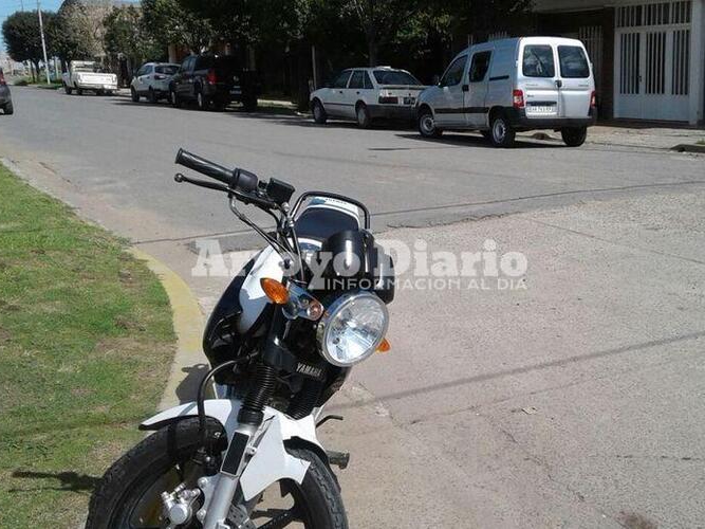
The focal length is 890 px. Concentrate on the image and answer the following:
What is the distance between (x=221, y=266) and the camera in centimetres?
813

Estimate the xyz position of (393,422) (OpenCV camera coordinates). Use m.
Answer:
(0.22, 0.86, 4.82)

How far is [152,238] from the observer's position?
9.33 meters

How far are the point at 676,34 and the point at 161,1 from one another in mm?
28911

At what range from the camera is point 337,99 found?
79.6 feet

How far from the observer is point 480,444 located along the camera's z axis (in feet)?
14.9

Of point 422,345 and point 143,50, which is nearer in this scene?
point 422,345

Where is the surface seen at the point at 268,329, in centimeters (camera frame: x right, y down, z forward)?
(-28, 22, 301)

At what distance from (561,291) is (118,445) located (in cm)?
400

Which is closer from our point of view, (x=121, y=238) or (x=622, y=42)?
(x=121, y=238)

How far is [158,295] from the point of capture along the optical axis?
6.75 meters

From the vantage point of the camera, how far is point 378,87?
73.8 feet

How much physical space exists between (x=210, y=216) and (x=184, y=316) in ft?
13.7

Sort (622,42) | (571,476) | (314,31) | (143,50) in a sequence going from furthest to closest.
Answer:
(143,50) > (314,31) > (622,42) > (571,476)

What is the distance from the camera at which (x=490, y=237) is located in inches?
350

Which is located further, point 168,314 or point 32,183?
point 32,183

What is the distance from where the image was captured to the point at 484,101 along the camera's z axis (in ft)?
59.7

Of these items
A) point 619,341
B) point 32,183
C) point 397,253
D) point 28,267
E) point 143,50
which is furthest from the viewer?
point 143,50

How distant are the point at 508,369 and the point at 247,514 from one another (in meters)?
2.87

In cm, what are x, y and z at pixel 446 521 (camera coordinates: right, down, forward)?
(41, 111, 383)

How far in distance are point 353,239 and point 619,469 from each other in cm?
202

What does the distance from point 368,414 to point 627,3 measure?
21.4 metres

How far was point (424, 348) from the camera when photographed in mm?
5957
